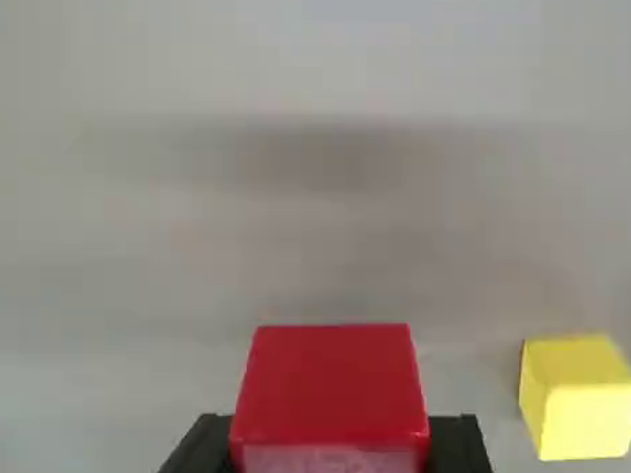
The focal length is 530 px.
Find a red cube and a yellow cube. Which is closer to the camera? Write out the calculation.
Red cube: pixel (329, 432), depth ≈ 11.9 cm
Yellow cube: pixel (579, 398), depth ≈ 25.9 cm
Compare the depths: 11.9 < 25.9
Closer: red cube
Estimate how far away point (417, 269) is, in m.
0.280
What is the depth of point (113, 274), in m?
0.276
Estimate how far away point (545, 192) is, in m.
0.263
